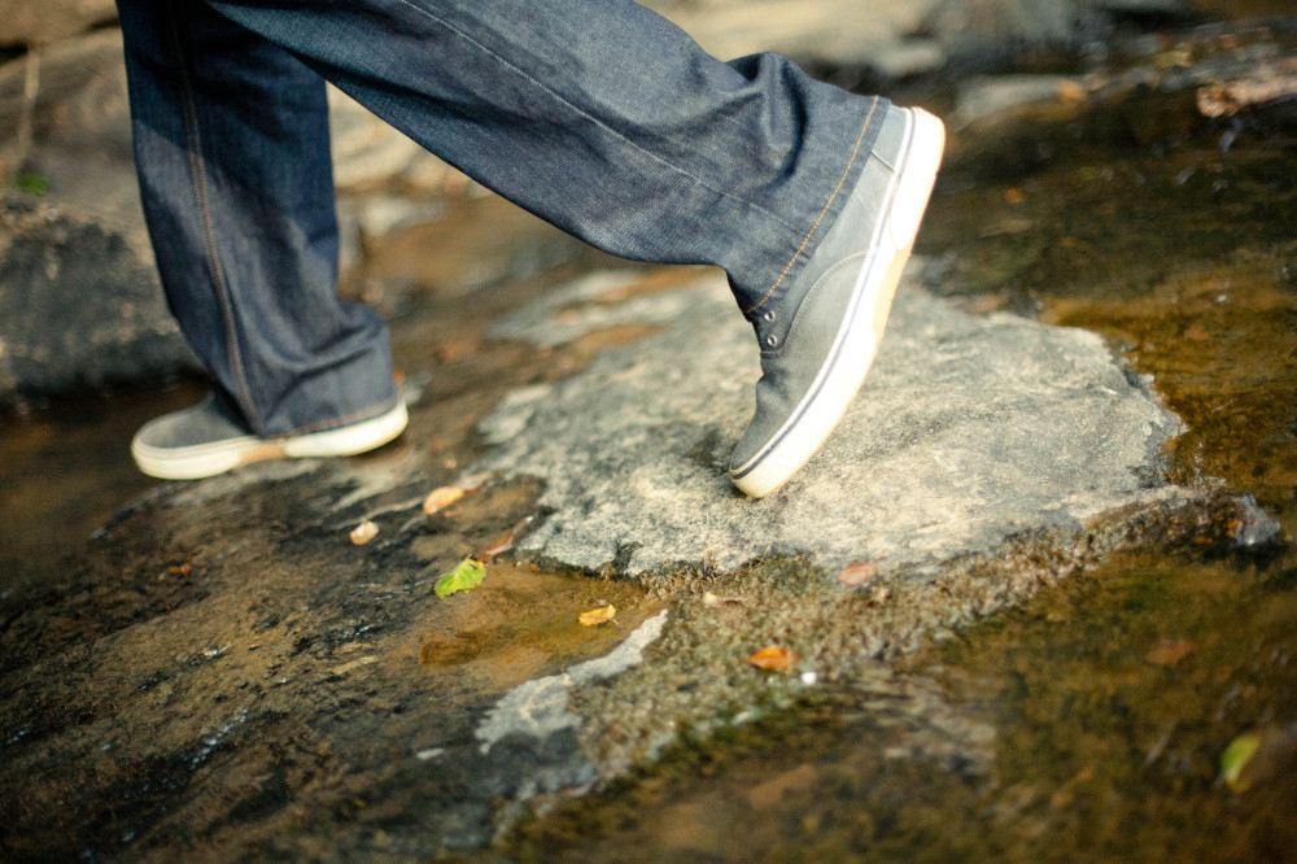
Q: How much does the gray sneaker located at x=835, y=306 measure along its longest side? Roughly is fine.
A: 0.28 m
Q: wondering how long the white rubber sole located at x=855, y=322 is
Roughly is fine.
A: 0.28 m
Q: What's the depth of the rock located at x=873, y=476 in this frame? Roughly is fine.
A: 0.73 m
